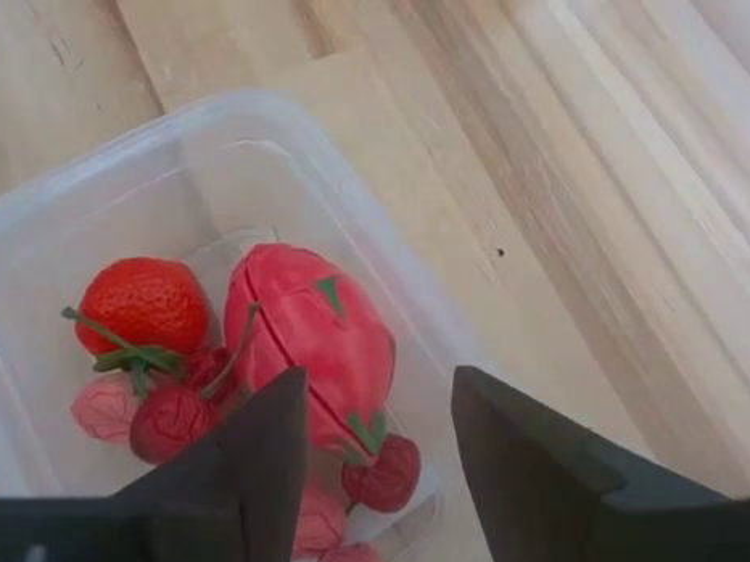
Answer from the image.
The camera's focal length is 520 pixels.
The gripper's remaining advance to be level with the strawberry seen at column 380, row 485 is 3.2 centimeters.
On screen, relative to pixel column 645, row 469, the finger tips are higher.
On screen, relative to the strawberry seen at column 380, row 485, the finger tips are higher.
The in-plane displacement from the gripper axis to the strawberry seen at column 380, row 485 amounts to 0.2 centimeters to the right and 5.4 centimeters down.
